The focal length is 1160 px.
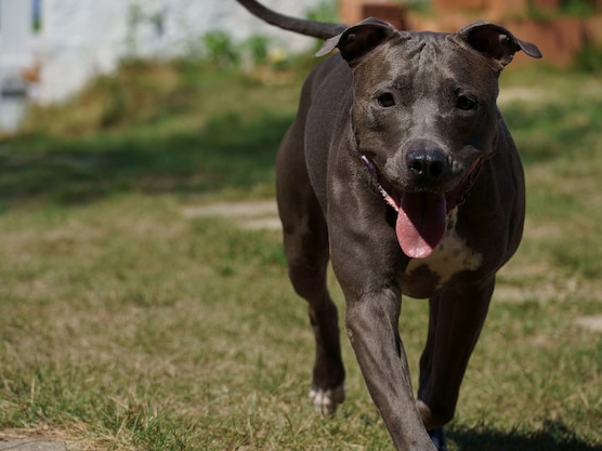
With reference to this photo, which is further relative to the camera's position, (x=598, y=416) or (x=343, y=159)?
(x=598, y=416)

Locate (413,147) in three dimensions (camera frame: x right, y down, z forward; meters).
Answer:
(0.32, -0.22, 3.33)

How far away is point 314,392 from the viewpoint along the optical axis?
4.95 m

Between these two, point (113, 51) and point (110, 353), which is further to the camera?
point (113, 51)

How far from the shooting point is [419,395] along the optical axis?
171 inches

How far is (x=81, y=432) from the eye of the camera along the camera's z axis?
385 centimetres

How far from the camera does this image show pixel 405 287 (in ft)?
12.4

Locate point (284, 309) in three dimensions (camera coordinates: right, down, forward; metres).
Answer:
(-0.09, 0.47, 6.49)

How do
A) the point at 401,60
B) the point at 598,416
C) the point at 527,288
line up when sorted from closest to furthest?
the point at 401,60 → the point at 598,416 → the point at 527,288

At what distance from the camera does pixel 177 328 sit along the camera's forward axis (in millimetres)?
6066

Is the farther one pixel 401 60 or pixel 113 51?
pixel 113 51

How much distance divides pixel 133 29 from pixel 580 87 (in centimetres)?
556

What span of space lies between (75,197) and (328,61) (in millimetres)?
5403

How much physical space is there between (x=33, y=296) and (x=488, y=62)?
146 inches

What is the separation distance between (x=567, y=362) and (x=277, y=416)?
178 cm

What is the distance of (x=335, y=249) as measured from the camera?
3720 mm

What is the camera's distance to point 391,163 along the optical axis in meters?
3.40

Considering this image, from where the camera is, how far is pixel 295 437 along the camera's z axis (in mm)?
4059

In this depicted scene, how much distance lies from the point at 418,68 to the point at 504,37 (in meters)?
0.34

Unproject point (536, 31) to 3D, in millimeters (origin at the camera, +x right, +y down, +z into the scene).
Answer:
(2651, -2182, 13011)

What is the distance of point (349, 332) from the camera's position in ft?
11.8

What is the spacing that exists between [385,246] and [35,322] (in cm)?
288

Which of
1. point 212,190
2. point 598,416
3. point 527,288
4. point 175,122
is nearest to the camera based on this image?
point 598,416
